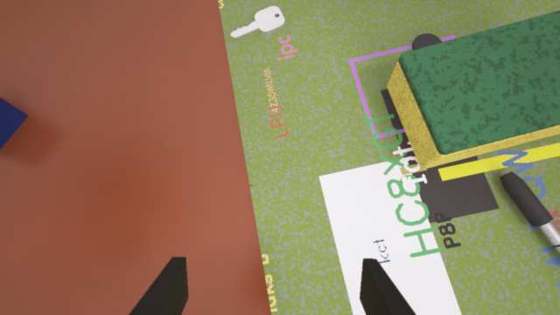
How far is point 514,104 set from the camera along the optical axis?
157mm

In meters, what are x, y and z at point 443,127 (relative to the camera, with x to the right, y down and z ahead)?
(0.087, -0.016, 0.157)

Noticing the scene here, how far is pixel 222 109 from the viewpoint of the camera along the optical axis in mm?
215

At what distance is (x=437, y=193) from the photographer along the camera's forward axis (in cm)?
18.2

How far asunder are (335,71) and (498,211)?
0.445 feet

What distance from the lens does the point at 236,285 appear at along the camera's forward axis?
0.179m

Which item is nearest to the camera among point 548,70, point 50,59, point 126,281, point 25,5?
point 548,70

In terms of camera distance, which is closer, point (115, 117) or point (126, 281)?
point (126, 281)

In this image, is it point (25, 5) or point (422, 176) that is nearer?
point (422, 176)

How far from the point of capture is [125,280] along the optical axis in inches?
7.35

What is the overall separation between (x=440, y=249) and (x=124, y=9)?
0.303 metres

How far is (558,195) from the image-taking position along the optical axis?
0.572ft

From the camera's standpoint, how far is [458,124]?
0.157 metres

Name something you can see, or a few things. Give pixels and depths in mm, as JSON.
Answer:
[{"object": "key", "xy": [262, 23], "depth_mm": 229}, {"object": "plug", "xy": [530, 207], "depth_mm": 165}, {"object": "coin", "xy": [425, 40], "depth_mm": 211}, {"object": "sponge", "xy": [480, 91], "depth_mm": 161}]

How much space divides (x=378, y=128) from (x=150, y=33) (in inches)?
7.74

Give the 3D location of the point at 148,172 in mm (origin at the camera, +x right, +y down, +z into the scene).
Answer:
(-92, 11, 207)

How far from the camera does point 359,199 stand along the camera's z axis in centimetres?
18.5

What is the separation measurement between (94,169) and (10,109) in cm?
7.9
